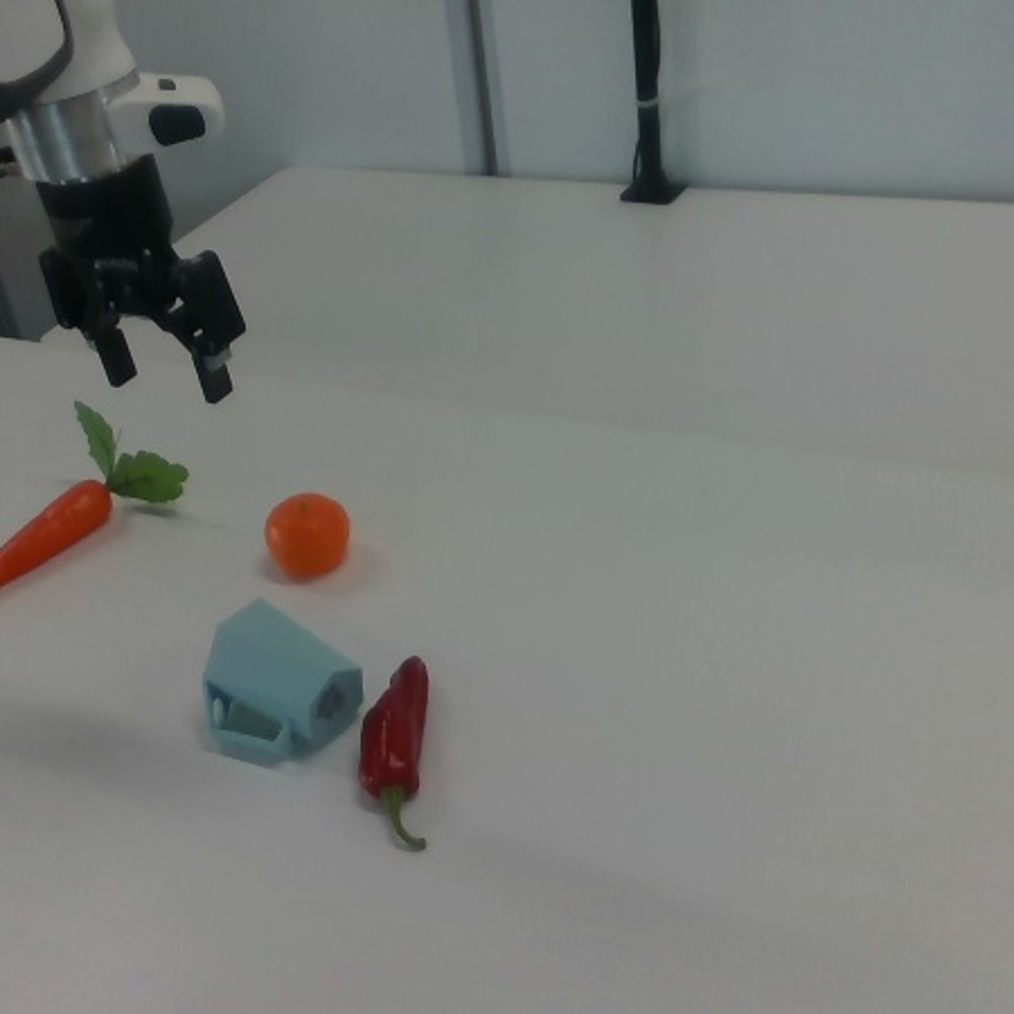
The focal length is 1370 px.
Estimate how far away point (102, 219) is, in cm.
84.4
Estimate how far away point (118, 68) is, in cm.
81.5
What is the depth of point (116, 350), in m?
0.96
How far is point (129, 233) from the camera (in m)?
0.85
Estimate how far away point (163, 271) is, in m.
0.87
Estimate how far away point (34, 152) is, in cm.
81.7
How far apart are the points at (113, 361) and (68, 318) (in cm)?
4.2
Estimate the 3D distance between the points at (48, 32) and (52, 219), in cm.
14.0
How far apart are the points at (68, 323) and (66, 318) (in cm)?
0.4
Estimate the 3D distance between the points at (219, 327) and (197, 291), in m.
0.03
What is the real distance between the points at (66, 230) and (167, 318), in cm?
8.2
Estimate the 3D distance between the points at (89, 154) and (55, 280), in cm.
13.9
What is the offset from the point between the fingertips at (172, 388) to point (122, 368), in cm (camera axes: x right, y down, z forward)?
-3.9, -1.5, 1.8
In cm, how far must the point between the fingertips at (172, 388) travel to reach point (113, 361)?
4.8
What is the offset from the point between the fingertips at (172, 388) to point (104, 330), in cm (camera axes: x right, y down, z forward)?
-4.7, -4.1, 0.1
